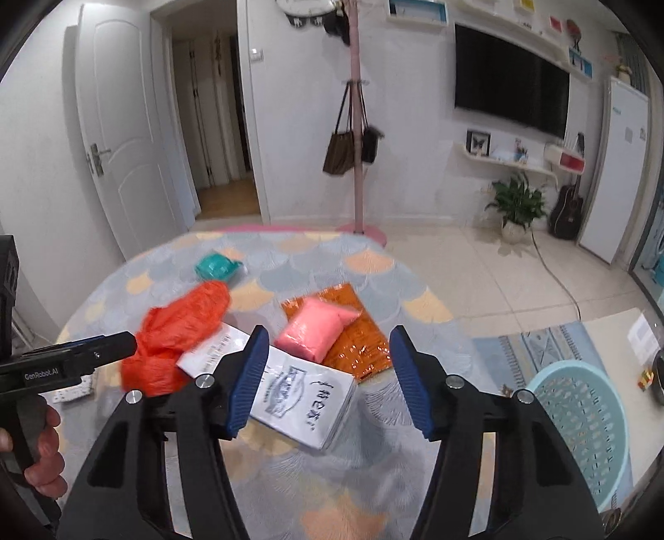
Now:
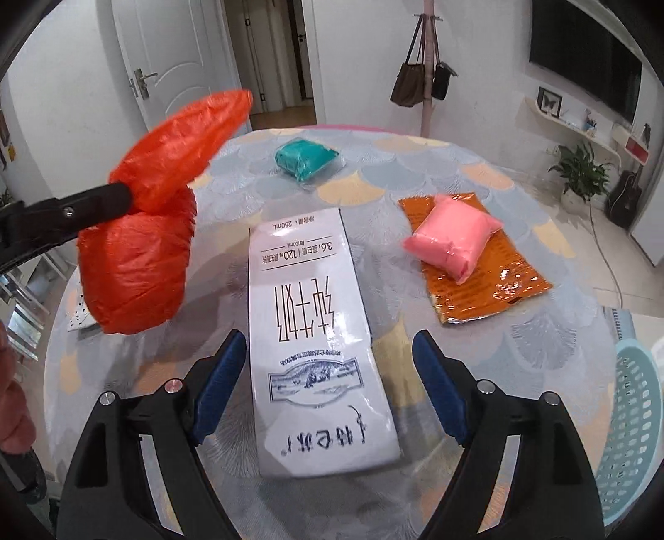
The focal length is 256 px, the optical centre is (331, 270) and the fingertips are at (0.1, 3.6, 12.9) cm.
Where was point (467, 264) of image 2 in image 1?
[314, 357]
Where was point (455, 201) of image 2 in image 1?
[317, 302]
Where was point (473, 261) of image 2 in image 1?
[321, 353]
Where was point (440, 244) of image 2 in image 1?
[293, 343]
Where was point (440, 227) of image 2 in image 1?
[297, 329]
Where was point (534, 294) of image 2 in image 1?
[387, 367]
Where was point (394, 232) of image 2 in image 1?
[274, 330]
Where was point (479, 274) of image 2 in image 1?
[336, 359]
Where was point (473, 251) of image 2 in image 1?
[321, 346]
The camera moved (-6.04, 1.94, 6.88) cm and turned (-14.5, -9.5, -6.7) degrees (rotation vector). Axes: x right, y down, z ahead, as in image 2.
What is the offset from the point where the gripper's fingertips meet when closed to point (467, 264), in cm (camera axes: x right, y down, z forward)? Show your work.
In image 1: (314, 357)
Lens distortion: too large to triangulate
Estimated depth ≈ 12.6 cm
Right of the camera ≈ 7.4 cm
Down from the camera ≈ -0.3 cm
From the fingertips = (right, down, depth) - fingertips = (7.4, -0.3, 12.6) - (0.1, 3.6, 12.9) = (7.3, -3.9, -0.3) cm
Would the fingertips close on that exact spot? no
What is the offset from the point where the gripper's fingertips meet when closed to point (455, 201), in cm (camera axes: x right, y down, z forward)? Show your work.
In image 1: (317, 302)
Lens distortion: too large to triangulate
Estimated depth ≈ 15.2 cm
Right of the camera ≈ 8.3 cm
Down from the camera ≈ -4.6 cm
From the fingertips = (right, down, depth) - fingertips = (8.3, -4.6, 15.2) - (0.1, 3.6, 12.9) = (8.2, -8.2, 2.3) cm
Would the fingertips close on that exact spot? no
